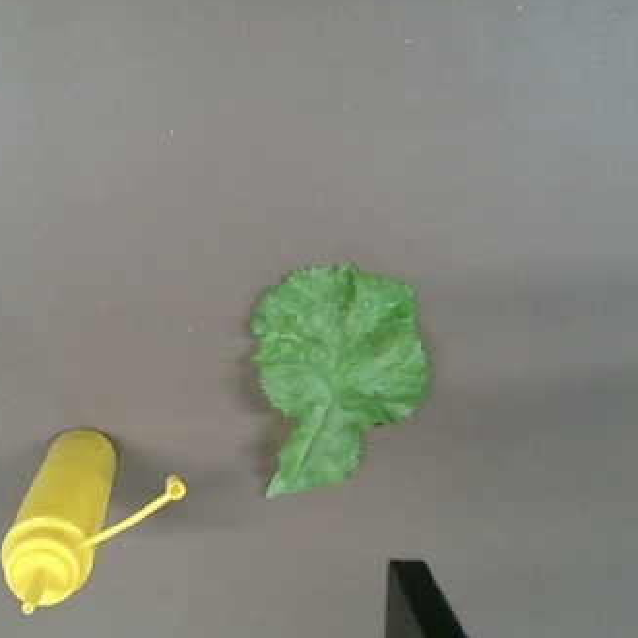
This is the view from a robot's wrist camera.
Input: If this camera image were flipped horizontally once, which side of the yellow squeeze bottle at (53, 538) would the leaf be on: right or left?
Output: left
Input: Measuring horizontal pixel position from the image's left edge, is the leaf nearer to that edge than the yellow squeeze bottle at (53, 538)?
Output: no
